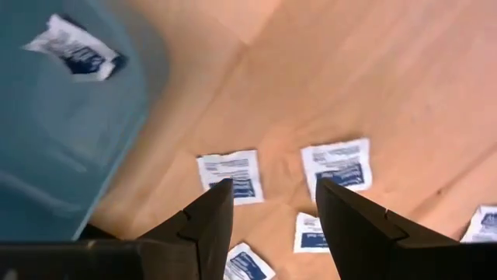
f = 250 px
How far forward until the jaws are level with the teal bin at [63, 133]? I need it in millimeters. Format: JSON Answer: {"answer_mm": 84}
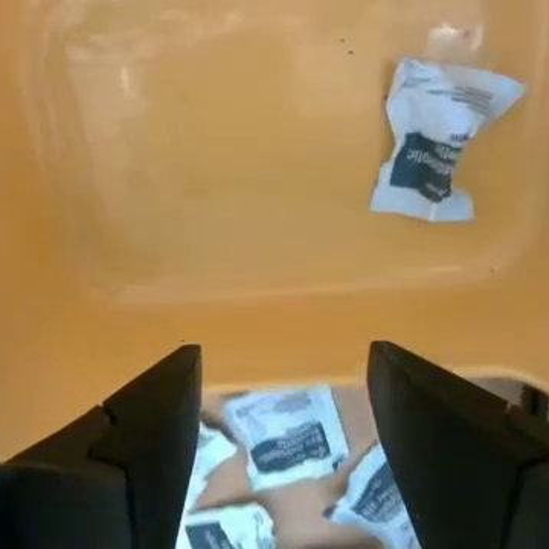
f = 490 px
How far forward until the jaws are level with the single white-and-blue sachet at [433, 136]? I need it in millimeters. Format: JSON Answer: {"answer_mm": 76}
